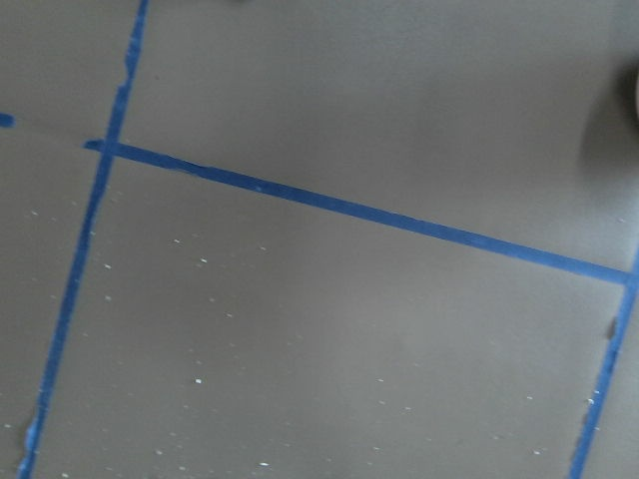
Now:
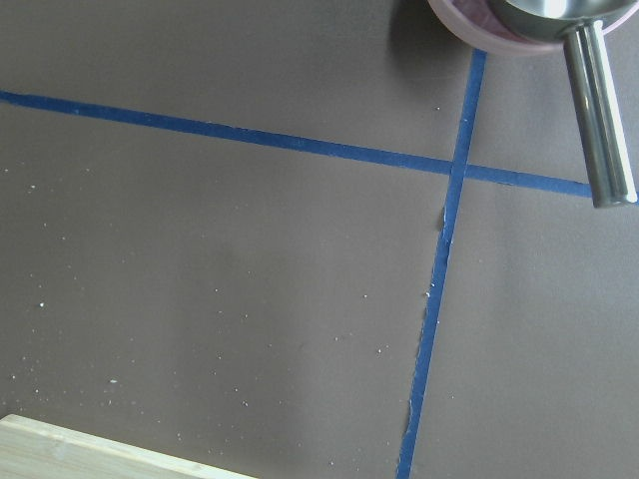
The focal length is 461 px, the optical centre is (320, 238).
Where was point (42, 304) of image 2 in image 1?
[198, 381]
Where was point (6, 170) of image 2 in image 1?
[175, 240]
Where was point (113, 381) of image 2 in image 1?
[263, 464]
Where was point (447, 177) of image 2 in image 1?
[622, 287]
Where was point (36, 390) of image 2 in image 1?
[181, 467]
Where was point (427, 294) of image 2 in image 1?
[590, 401]
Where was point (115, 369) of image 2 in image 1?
[267, 452]
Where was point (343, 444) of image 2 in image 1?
out of view
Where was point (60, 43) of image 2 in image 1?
[246, 115]
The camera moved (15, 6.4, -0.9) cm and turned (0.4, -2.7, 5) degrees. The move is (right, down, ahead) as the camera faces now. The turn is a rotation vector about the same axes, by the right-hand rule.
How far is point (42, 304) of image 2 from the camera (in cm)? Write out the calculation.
In image 1: (198, 381)
Lens distortion: small
Without the rotation = (198, 381) rotated by (-0.4, 2.7, -5) degrees = (234, 392)
Parallax in x = 234 − 42 = 192 px
Pixels from centre = 234 − 320 = -86 px
Depth = (focal length × move right − pixels from centre × move ahead) ÷ parallax = (461 × 15 − (-86) × (-0.9)) ÷ 192 = (6915 − 77.4) ÷ 192 = 6837.6 ÷ 192 = 35.6 cm
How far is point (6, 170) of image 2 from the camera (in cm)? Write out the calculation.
In image 1: (175, 240)
Lens distortion: small
Without the rotation = (175, 240) rotated by (-0.4, 2.7, -5) degrees = (199, 255)
Parallax in x = 199 − 6 = 193 px
Pixels from centre = 199 − 320 = -121 px
Depth = (focal length × move right − pixels from centre × move ahead) ÷ parallax = (461 × 15 − (-121) × (-0.9)) ÷ 193 = (6915 − 108.9) ÷ 193 = 6806.1 ÷ 193 = 35.3 cm
